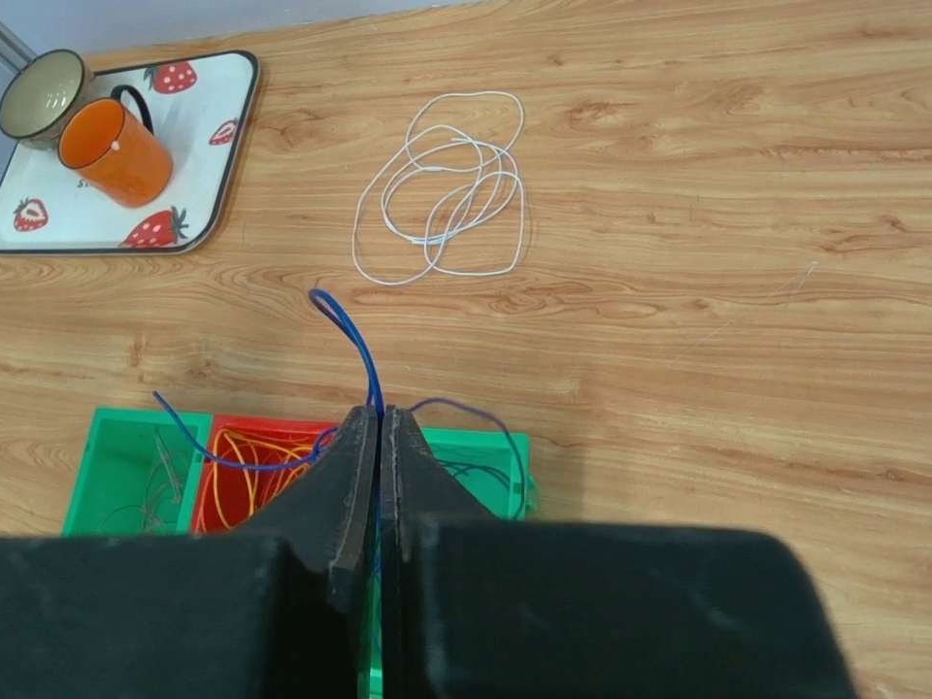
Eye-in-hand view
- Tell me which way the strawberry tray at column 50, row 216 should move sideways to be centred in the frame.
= right
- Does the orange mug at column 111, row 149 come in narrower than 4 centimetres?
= No.
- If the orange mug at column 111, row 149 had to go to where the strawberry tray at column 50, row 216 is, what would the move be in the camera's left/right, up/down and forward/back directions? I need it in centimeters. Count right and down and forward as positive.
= -13, 4, 13
